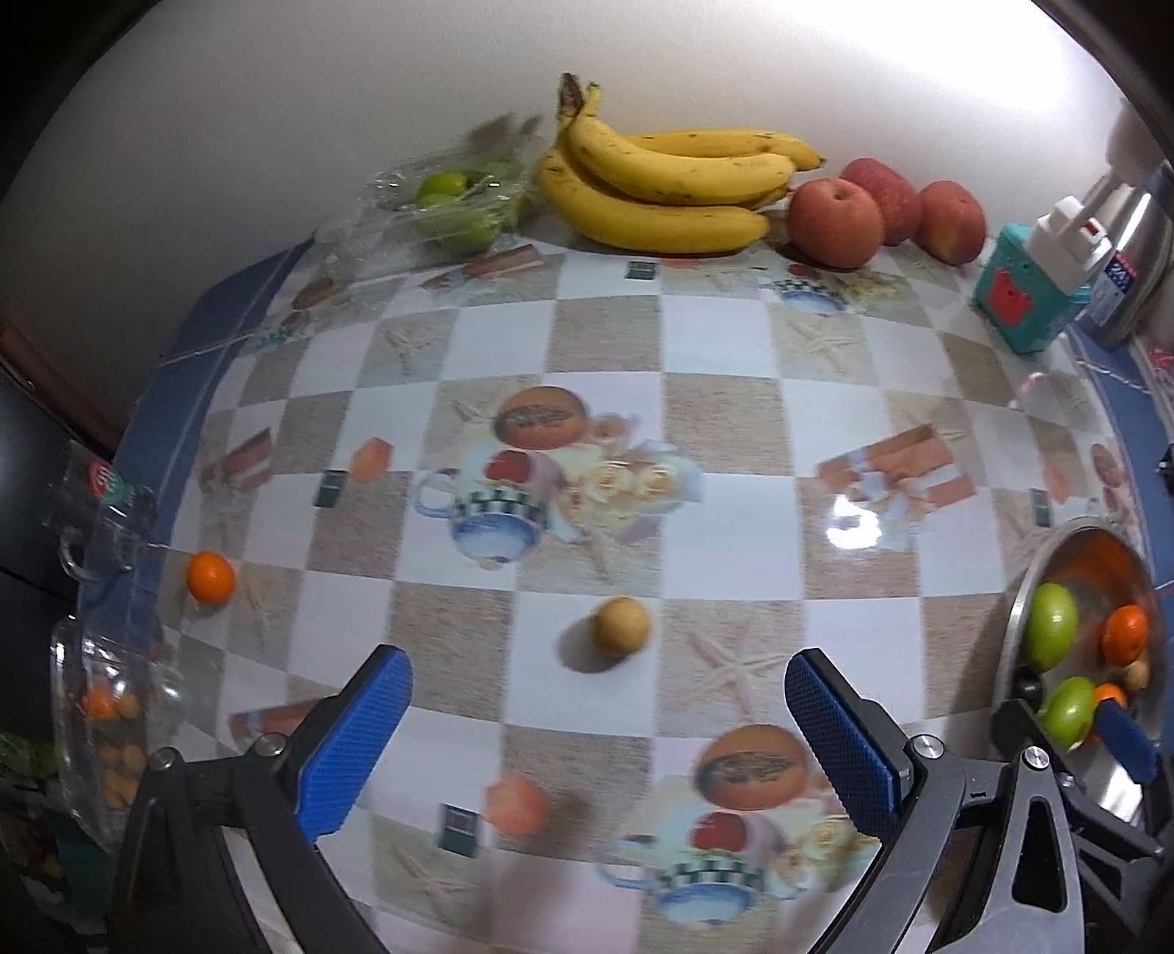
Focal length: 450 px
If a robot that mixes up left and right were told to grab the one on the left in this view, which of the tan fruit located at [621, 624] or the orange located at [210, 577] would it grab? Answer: The tan fruit
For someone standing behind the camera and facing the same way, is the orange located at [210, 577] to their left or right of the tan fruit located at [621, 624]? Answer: Left
